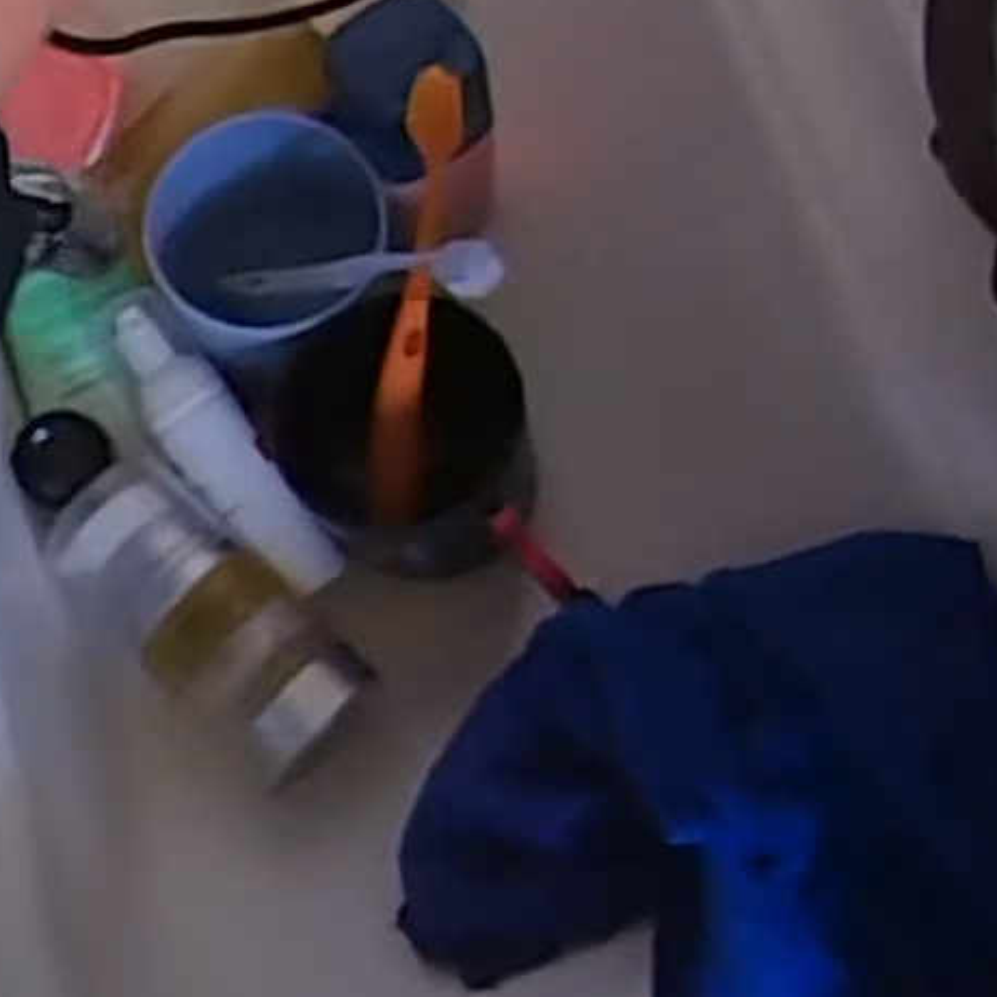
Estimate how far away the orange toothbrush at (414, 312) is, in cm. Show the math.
Edges: (442, 66), (388, 522)
Physical span across the view ≈ 15.5 cm
Span in pixels = √((442 − 388)² + (522 − 66)²) = 459 px
Focal length ≈ 1690 px
Distance = focal length × physical span / span in pixels = 1690 × 15.5 / 459 = 57.1 cm
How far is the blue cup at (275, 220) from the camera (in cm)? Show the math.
Edges: (159, 293), (365, 160)
Physical span across the view ≈ 9.2 cm
Span in pixels = √((365 − 159)² + (293 − 160)²) = 245 px
Distance = focal length × physical span / span in pixels = 1690 × 9.2 / 245 = 63.5 cm
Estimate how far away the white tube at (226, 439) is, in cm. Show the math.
Edges: (120, 311), (311, 592)
Physical span across the view ≈ 12.6 cm
Span in pixels = √((311 − 120)² + (592 − 311)²) = 340 px
Distance = focal length × physical span / span in pixels = 1690 × 12.6 / 340 = 62.6 cm
